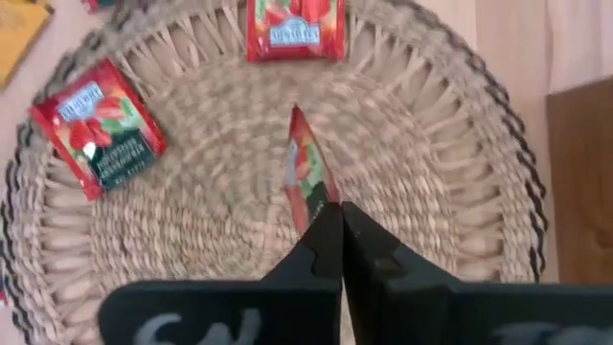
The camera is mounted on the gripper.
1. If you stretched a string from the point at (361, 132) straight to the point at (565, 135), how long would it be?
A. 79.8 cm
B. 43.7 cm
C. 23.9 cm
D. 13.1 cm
D.
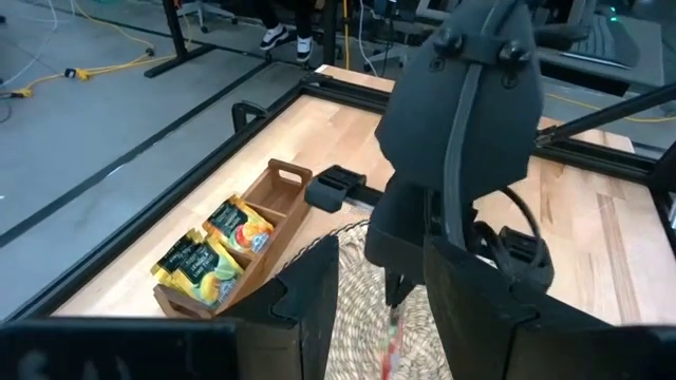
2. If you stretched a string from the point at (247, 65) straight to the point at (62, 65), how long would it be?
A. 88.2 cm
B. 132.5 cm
B.
